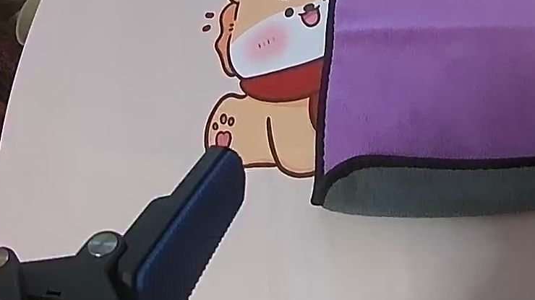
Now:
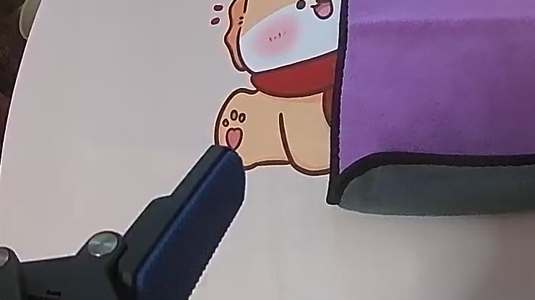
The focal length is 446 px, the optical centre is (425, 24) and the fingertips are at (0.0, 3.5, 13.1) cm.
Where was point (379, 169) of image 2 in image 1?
[362, 172]
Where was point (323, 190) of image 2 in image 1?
[308, 192]
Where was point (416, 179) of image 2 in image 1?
[401, 181]
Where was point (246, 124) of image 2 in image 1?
[235, 127]
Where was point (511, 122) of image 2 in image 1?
[495, 127]
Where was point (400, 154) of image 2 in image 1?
[383, 157]
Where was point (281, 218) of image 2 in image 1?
[273, 219]
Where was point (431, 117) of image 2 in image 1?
[415, 122]
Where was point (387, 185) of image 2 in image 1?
[372, 187]
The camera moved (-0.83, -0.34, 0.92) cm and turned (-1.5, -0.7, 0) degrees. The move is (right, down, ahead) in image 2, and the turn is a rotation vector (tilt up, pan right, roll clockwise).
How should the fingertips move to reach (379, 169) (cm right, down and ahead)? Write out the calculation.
In image 1: (362, 172)
Lens distortion: small
With the camera's turn undone = (362, 172) rotated by (1.5, 0.7, 0) degrees = (368, 159)
Parallax in x = 368 − 379 = -11 px
Pixels from centre = 368 − 425 = -57 px
Depth = (focal length × move right − pixels from centre × move ahead) / parallax = (446 × (-0.83) − (-57) × 0.92) / (-11) = (-370.18 − (-52.44)) / (-11) = -317.74 / (-11) = 28.9 cm
Right of the camera ≈ -3.1 cm
Down from the camera ≈ 9.8 cm
Offset = (right, down, depth) − fingertips = (-3.1, 9.8, 28.9) − (0.0, 3.5, 13.1) = (-3.1, 6.3, 15.8) cm
Between the fingers? no
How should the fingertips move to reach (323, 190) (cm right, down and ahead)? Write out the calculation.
In image 1: (308, 192)
Lens distortion: too large to triangulate
Depth ≈ 30.9 cm
Right of the camera ≈ -7.5 cm
Down from the camera ≈ 12.3 cm
Offset = (right, down, depth) − fingertips = (-7.5, 12.3, 30.9) − (0.0, 3.5, 13.1) = (-7.5, 8.8, 17.8) cm
Between the fingers? no
